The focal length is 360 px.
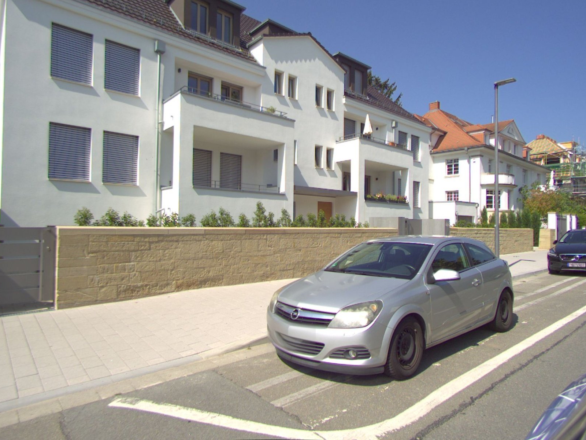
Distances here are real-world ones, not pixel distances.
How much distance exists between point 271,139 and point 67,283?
9.87 meters

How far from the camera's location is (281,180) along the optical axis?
1504 centimetres

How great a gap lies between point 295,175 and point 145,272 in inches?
444

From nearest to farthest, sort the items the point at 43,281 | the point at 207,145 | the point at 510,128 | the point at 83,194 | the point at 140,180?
the point at 43,281 < the point at 83,194 < the point at 140,180 < the point at 207,145 < the point at 510,128

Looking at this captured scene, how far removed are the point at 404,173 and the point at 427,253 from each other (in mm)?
17679

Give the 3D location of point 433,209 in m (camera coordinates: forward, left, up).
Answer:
(26.39, -10.02, 0.74)

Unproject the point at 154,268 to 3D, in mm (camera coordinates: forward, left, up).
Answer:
(6908, 2671, -907)

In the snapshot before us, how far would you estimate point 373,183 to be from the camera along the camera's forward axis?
72.7ft

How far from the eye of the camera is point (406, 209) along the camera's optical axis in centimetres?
2079

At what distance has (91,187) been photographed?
1144cm

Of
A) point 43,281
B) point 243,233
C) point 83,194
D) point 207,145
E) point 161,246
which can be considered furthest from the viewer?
point 207,145

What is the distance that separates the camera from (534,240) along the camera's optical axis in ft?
82.1

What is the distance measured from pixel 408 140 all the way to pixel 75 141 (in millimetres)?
19333

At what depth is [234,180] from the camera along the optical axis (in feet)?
51.7

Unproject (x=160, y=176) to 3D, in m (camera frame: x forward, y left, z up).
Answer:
(12.94, 4.80, 1.49)

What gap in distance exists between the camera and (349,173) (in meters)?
20.9

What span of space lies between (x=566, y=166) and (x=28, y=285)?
210 ft

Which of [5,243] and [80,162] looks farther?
[80,162]

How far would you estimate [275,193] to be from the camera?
14.5 meters

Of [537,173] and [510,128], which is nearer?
[510,128]

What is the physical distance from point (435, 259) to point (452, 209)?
22.9 m

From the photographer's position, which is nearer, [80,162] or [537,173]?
[80,162]

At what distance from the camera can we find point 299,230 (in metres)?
9.45
